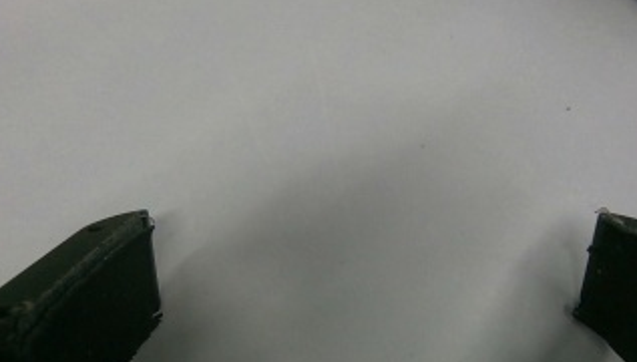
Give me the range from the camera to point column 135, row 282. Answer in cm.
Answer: About 8.0 centimeters from the camera.
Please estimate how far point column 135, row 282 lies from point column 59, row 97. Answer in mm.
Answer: About 75 millimeters apart.
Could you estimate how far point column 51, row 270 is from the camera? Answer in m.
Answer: Roughly 0.067 meters.
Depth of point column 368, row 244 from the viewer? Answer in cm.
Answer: 10.5 centimeters.
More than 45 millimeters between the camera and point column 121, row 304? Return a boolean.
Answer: True
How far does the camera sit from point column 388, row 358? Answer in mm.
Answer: I'd estimate 94 millimeters.
